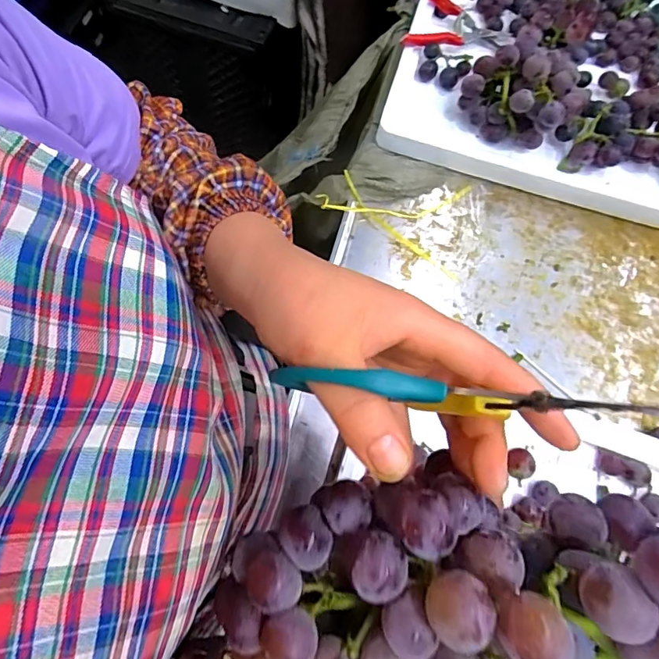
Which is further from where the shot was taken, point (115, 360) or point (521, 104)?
point (521, 104)

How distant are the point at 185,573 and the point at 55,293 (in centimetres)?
14.9

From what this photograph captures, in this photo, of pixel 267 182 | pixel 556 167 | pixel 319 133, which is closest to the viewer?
pixel 267 182

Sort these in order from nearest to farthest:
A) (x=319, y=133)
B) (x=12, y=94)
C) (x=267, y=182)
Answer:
1. (x=12, y=94)
2. (x=267, y=182)
3. (x=319, y=133)

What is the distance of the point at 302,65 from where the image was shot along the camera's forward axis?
0.973 meters

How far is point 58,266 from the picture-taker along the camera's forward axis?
7.41 inches

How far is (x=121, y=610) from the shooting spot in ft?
0.704

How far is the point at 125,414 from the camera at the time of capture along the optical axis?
0.214 meters

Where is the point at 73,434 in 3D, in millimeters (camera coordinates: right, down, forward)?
(-105, 41, 193)

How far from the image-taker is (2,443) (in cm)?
16.7

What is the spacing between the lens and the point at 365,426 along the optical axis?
19.3 cm

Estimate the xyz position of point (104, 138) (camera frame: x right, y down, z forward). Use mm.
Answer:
(-129, -110, 244)

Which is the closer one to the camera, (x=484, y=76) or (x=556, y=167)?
(x=484, y=76)

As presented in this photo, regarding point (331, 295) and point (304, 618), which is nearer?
point (331, 295)

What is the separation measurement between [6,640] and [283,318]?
15.1 centimetres

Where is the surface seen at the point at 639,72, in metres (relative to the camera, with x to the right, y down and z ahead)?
(0.421, -0.356, 0.633)

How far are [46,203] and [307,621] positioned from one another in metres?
0.219

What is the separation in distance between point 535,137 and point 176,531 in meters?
0.575

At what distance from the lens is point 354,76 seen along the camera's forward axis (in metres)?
0.734

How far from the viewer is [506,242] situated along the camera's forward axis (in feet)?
1.931

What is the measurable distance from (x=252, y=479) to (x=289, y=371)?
183 millimetres

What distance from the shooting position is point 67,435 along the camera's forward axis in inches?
7.49

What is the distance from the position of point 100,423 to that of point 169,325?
0.175ft
